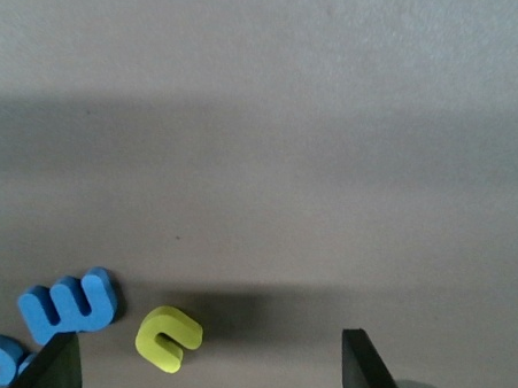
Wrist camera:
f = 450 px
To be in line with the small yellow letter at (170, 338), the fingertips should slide 2.0 cm to the left.
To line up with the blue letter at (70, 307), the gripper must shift left.
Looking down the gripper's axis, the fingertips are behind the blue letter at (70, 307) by 1.8 cm.
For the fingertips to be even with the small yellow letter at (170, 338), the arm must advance 2.8 cm.
